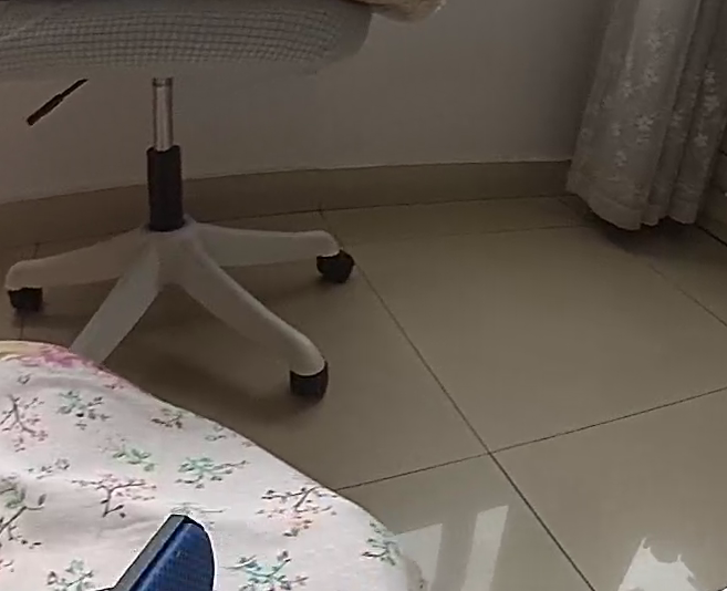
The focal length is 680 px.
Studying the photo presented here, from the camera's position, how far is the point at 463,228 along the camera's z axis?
1.390 meters

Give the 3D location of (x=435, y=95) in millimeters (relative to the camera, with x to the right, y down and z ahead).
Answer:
(143, -425, 1406)

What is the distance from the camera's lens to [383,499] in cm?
74.9

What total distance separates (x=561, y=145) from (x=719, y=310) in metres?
0.587

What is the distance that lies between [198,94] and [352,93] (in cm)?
31.2

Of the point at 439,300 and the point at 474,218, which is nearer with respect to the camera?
the point at 439,300

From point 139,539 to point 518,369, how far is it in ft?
2.351

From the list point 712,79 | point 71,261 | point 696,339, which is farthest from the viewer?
point 712,79

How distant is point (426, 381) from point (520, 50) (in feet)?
2.771

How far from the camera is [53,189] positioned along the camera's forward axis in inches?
48.43

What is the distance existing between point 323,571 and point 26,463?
0.213 m

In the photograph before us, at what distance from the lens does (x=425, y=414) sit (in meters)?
0.884

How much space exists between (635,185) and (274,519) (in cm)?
116.1

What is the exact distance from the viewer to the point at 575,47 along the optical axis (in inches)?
56.61

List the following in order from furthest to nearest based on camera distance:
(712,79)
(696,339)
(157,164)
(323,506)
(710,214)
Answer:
(710,214) > (712,79) > (696,339) > (157,164) > (323,506)

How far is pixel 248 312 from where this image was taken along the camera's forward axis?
88.3 cm

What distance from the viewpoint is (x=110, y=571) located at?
1.125 ft

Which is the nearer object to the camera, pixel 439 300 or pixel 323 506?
pixel 323 506

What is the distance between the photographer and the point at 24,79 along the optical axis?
579mm

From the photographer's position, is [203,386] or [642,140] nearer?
[203,386]

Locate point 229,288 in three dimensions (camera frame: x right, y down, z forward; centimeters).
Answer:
(-17.9, -1.1, 90.0)

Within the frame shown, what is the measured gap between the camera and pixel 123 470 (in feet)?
1.408

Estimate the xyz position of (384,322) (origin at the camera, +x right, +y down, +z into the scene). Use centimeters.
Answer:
(3.3, 4.2, 107.0)
